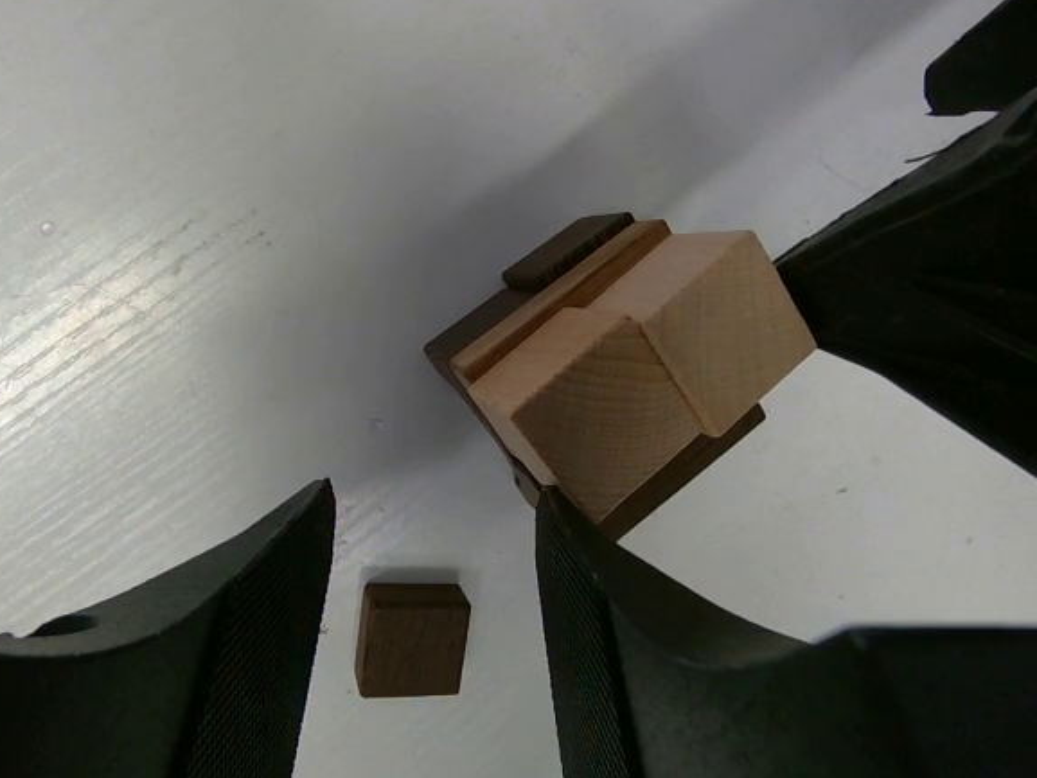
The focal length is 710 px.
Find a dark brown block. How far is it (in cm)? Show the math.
Pixel: (416, 626)
Endpoints: (411, 695), (414, 584)
Size in pixels = √((414 − 411)² + (695 − 584)²) = 111 px
Physical size ≈ 3.2 cm
Depth = focal length × physical size ÷ size in pixels = 710 × 3.2 ÷ 111 = 20.5 cm
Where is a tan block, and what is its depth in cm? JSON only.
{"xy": [707, 297], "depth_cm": 13.3}
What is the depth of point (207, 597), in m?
0.09
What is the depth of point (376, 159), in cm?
18.3
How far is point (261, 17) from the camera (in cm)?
17.0
